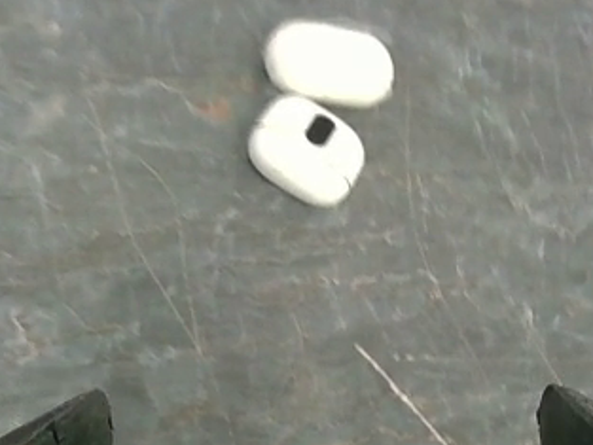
The distance from the camera to pixel column 201, row 317 is 32.9 cm.
In this image, the depth of the cases at column 328, row 63 is roughly 37.8 cm.
The range from the camera to pixel column 224, row 400 is 31.7 cm.
